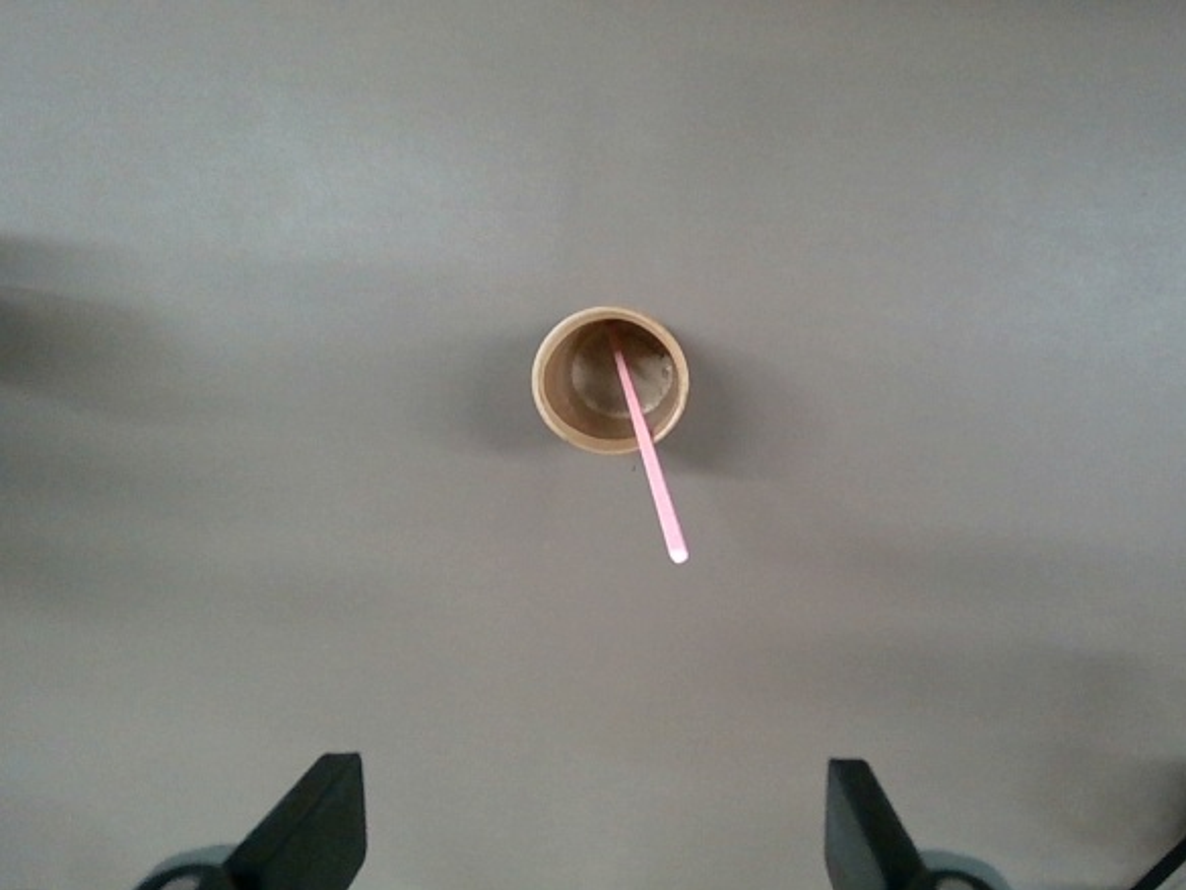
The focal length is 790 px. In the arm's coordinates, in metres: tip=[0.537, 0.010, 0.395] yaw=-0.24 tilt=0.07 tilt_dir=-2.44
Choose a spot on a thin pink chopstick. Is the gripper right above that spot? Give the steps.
Thin pink chopstick: at (665, 509)
Spot straight below the gripper: (655, 480)
Offset right in the picture ≈ 0.010 m
Offset up in the picture ≈ 0.016 m (measured in the arm's xy plane; from this camera angle, the point appears below the landing spot)
Picture right, in the arm's axes = (cos(yaw), sin(yaw)) = (cos(-0.24), sin(-0.24)) = (0.971, -0.238)
Picture up, in the arm's axes = (-sin(yaw), cos(yaw)) = (0.238, 0.971)
Move = offset right * picture right + offset up * picture up = 0.010 * (0.971, -0.238) + 0.016 * (0.238, 0.971) = (0.014, 0.013) m
New position = tip + move = (0.537, 0.010) + (0.014, 0.013) = (0.551, 0.023) m
Distance to move = sqrt(0.014^2 + 0.013^2) = 0.019 m
Lined up (within 0.02 m)? 0.019 < 0.02, so yes
